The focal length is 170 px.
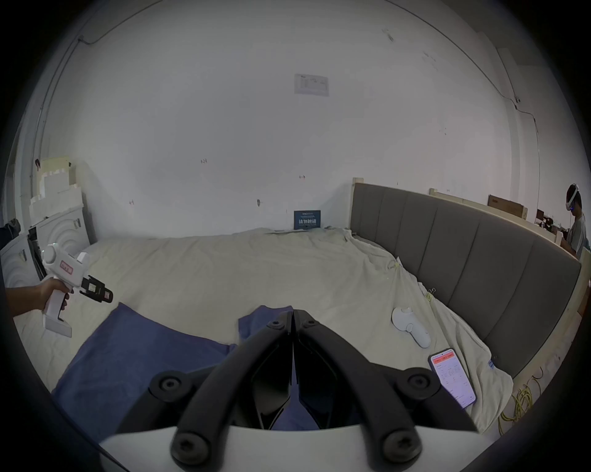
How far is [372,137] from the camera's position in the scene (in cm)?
100.3

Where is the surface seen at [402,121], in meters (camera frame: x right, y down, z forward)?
(0.806, -0.874, 0.975)

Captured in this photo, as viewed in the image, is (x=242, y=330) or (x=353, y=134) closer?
(x=242, y=330)

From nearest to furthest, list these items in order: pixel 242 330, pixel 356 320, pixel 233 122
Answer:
pixel 242 330 < pixel 356 320 < pixel 233 122

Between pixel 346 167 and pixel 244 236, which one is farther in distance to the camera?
pixel 346 167

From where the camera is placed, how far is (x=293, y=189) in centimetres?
105.9

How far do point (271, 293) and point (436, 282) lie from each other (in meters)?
0.501

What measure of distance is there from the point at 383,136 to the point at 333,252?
37.08 inches

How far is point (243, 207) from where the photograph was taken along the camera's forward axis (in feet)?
3.432

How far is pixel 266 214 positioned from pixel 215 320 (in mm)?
790

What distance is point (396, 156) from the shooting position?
1.068 m

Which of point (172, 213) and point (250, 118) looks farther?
point (172, 213)

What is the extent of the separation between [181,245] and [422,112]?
2000 mm

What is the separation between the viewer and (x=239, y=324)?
368mm

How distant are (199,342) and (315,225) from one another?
97.1 centimetres

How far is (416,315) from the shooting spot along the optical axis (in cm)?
36.2

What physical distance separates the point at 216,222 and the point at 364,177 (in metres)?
1.028

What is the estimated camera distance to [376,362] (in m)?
0.274

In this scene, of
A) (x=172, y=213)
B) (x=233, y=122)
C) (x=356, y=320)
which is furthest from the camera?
(x=172, y=213)

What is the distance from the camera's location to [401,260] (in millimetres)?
581

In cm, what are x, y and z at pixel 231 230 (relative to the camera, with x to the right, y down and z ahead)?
(-41.3, -4.3, 107.9)

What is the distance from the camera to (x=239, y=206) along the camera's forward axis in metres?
1.041

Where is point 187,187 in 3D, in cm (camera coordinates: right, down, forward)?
(-68.7, -30.9, 94.4)
